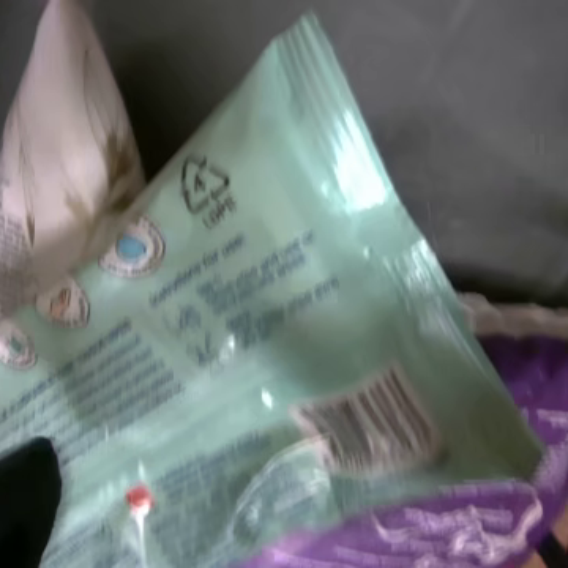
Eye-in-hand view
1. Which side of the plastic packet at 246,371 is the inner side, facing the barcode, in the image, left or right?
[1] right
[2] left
[1]
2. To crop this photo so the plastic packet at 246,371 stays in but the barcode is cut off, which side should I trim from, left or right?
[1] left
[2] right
[2]
